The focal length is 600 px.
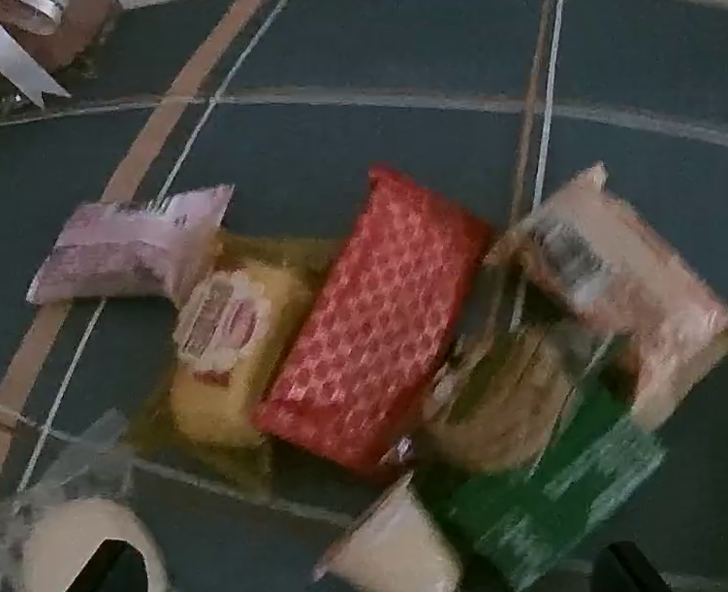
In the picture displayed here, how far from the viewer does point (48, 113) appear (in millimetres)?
416

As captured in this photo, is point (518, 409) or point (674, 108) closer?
point (518, 409)

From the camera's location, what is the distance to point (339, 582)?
195 mm

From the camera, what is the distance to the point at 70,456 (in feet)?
0.71

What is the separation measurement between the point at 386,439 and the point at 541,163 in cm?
15.9

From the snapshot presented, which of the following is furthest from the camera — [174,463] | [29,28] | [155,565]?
[29,28]

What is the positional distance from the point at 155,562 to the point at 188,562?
0.01 metres

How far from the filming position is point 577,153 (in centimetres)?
28.1

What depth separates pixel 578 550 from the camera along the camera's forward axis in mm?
185

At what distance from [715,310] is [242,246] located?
0.18 meters

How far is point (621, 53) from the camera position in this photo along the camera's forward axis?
1.051ft

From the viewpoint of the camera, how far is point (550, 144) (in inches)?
11.29

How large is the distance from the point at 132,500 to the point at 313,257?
0.13 metres

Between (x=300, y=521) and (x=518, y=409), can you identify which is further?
(x=300, y=521)

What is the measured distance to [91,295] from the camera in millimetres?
284

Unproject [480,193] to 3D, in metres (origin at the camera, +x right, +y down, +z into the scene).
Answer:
(0.055, -0.049, 0.277)

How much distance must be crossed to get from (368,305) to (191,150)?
0.591ft

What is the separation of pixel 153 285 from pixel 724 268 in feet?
0.85

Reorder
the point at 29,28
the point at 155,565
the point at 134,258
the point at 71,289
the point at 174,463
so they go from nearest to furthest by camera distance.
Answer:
1. the point at 155,565
2. the point at 174,463
3. the point at 134,258
4. the point at 71,289
5. the point at 29,28

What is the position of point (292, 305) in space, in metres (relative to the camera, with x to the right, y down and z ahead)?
(-0.027, 0.003, 0.223)

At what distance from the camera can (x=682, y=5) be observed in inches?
13.58

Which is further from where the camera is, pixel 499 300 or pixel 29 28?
pixel 29 28

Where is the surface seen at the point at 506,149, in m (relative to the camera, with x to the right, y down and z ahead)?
(0.071, -0.075, 0.290)
